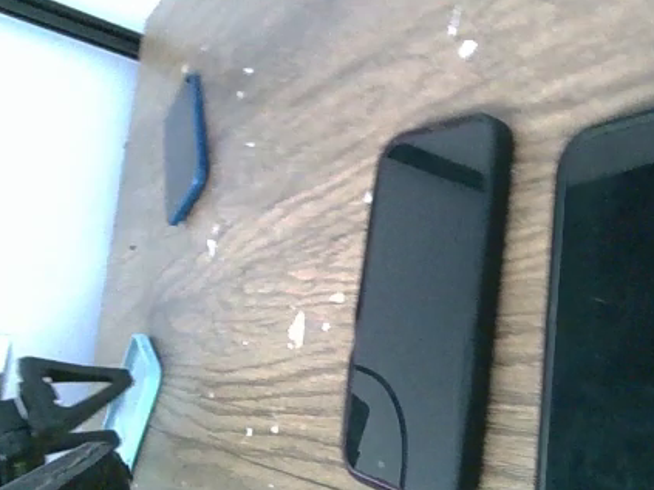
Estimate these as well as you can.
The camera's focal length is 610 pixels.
**Assuming x increases rightward, does the phone have a larger x-coordinate than the image's centre pixel?**
Yes

**If one sentence says the phone is not left of centre and another says the phone is not right of centre, which sentence is wrong, the second or the first?**
The second

